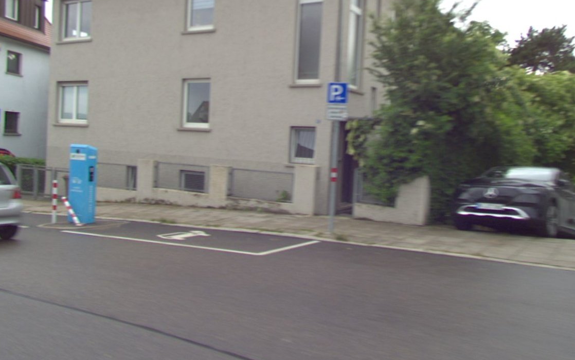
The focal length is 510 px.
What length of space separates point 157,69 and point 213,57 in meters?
2.32

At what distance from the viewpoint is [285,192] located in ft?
47.0

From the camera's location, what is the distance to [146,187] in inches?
622

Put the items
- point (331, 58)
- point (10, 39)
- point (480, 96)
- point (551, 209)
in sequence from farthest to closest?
1. point (10, 39)
2. point (331, 58)
3. point (480, 96)
4. point (551, 209)

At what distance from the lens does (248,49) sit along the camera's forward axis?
48.8 feet

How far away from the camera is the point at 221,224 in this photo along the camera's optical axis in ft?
38.3

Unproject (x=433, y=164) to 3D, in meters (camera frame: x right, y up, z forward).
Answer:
(3.24, 0.34, 11.42)

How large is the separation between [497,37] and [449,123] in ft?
6.36

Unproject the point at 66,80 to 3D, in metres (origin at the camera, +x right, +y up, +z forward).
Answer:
(-8.28, 3.63, 18.96)

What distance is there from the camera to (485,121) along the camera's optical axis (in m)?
11.5

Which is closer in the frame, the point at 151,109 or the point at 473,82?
the point at 473,82

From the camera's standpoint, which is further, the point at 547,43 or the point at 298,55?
the point at 547,43

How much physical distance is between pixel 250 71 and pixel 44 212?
7667 millimetres

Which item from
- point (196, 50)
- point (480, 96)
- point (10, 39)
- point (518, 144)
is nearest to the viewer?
point (480, 96)

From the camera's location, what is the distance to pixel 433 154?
11.4 meters

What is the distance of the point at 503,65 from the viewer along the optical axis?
42.3 ft

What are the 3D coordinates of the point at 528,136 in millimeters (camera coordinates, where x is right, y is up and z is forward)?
(7639, 1342, 16275)

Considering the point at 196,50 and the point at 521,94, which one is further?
the point at 196,50

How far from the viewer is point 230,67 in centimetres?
1520

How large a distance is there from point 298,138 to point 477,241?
643 cm

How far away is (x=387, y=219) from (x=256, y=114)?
5.19 metres

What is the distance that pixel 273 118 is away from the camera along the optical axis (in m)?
14.5

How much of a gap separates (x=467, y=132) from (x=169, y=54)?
9514 millimetres
